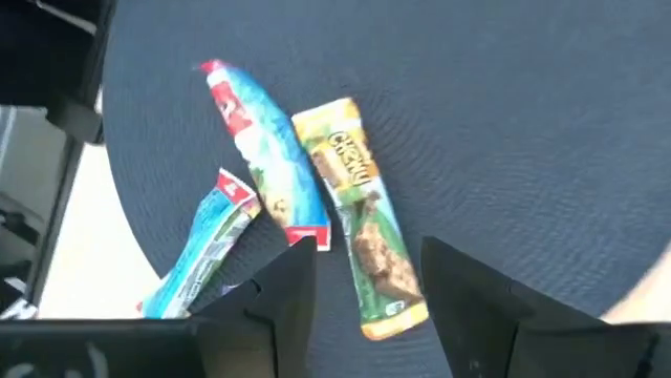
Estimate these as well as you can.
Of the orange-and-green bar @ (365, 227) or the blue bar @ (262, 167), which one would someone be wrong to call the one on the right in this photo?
The blue bar
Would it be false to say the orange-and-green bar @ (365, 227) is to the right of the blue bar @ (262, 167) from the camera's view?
No
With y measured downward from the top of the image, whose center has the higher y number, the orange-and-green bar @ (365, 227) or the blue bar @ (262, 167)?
The orange-and-green bar
